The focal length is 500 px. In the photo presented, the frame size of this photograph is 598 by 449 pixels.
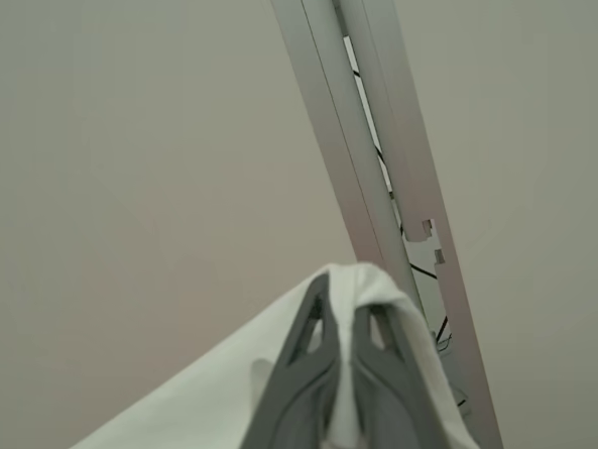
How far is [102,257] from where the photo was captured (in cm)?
42.5

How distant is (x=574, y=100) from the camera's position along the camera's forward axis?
31.4 centimetres

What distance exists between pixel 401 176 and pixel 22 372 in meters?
0.393

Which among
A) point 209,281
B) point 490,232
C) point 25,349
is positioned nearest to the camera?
point 490,232

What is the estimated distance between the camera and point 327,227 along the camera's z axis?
1.229 ft

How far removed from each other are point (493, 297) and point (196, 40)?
0.937ft

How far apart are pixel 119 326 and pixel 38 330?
3.12 inches

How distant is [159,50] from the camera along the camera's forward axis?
14.41 inches

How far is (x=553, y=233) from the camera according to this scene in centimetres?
34.2

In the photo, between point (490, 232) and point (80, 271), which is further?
point (80, 271)

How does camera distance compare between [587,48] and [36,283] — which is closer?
[587,48]

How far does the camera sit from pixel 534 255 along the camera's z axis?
35.0cm

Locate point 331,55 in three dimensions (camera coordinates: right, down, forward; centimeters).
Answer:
(2.2, -11.7, 35.1)

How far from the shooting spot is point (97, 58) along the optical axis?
0.377 meters

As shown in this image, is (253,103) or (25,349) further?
(25,349)

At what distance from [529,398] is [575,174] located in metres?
0.183

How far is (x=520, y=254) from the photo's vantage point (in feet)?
1.159

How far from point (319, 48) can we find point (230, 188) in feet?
0.394

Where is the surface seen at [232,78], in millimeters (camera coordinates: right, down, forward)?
(-47, -103, 362)

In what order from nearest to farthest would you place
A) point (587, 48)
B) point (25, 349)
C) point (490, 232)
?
point (587, 48), point (490, 232), point (25, 349)

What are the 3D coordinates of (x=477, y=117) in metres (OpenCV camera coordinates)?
(0.122, -0.074, 0.336)

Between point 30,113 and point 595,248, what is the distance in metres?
0.432

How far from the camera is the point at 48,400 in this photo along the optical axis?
1.587ft
